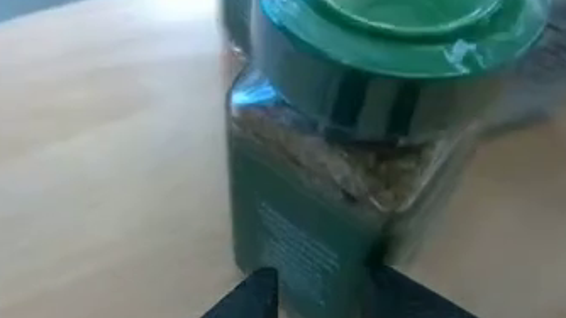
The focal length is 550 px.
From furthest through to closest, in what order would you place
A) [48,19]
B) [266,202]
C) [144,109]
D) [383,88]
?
[48,19], [144,109], [266,202], [383,88]

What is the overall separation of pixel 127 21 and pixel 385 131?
0.177 metres

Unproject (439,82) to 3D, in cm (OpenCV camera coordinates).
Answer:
(2.1, -1.0, 7.6)

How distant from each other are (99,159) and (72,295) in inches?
1.99

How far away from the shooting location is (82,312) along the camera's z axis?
159mm

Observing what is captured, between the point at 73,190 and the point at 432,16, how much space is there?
140 millimetres

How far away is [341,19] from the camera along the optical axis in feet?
0.255

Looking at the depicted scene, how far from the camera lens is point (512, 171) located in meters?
0.250

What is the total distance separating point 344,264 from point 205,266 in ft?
0.218

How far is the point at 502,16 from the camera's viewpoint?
83mm

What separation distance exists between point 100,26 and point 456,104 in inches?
7.30

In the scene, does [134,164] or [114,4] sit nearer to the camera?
[134,164]

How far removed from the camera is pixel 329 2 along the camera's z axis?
0.257ft

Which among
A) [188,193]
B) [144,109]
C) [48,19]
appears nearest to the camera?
[188,193]

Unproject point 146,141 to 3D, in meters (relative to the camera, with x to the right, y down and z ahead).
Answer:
(-0.049, -0.006, 0.197)

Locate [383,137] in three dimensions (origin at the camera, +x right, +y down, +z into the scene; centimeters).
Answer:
(1.5, -0.3, 8.5)

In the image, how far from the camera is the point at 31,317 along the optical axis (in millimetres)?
157

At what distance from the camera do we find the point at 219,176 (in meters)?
0.190

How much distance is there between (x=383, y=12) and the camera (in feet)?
0.276

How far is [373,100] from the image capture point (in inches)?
3.10

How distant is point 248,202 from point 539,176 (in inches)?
6.87

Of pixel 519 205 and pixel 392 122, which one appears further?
pixel 519 205

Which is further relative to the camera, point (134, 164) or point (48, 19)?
point (48, 19)
